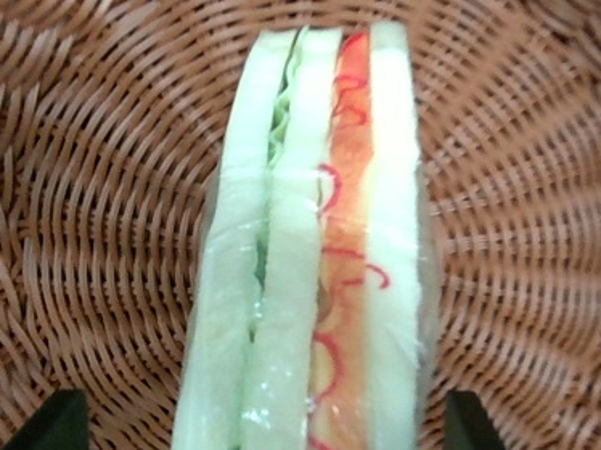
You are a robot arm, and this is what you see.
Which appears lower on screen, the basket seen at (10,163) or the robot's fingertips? The robot's fingertips.
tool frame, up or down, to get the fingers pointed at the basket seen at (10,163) Up.
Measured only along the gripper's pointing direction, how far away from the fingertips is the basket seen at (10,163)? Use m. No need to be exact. Approx. 0.06 meters.
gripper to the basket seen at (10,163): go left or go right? Left.
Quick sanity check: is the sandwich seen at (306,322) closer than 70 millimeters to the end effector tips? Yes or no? Yes.
